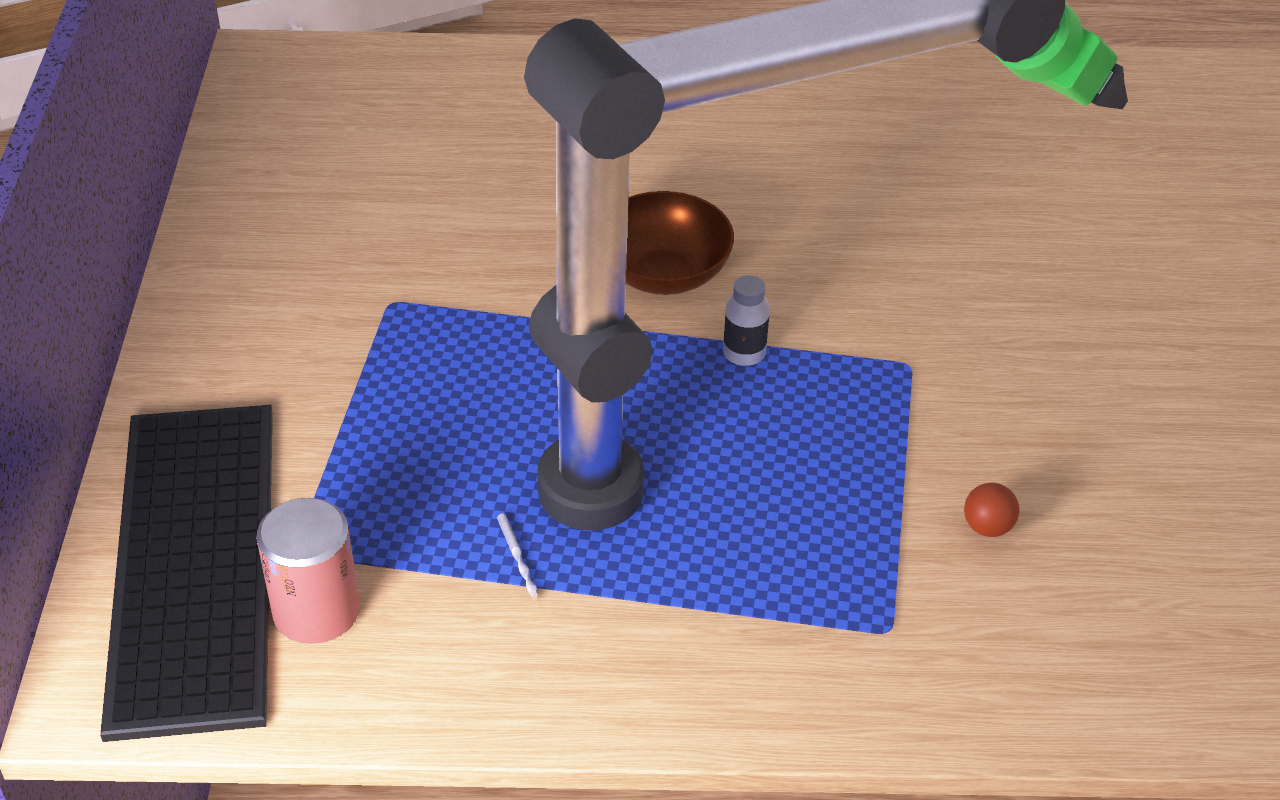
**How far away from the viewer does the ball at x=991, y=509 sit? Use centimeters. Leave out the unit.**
160

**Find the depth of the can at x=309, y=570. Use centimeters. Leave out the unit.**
146

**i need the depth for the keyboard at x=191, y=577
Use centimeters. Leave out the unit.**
156

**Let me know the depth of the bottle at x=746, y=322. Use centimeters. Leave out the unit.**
173

